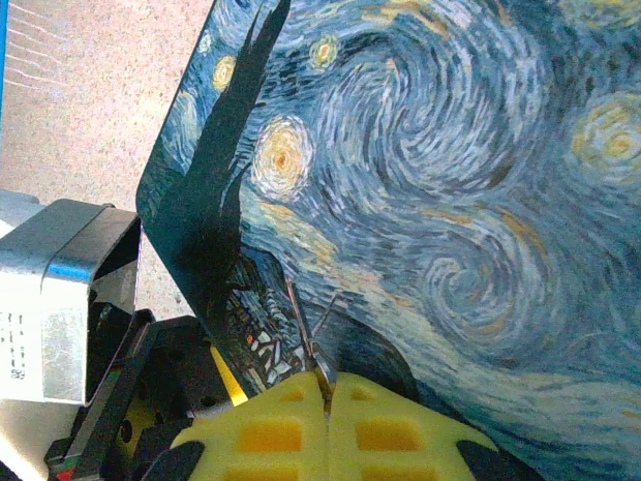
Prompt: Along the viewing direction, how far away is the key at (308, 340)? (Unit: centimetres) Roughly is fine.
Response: about 10 cm

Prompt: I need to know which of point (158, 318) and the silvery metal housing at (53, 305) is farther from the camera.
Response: point (158, 318)

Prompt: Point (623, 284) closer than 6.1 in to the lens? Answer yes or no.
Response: yes

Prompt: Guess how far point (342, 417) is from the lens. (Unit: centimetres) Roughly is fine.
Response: about 7 cm

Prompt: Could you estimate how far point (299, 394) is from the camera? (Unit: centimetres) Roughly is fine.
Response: about 8 cm

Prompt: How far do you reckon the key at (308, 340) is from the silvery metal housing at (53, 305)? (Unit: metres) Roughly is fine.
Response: about 0.06 m

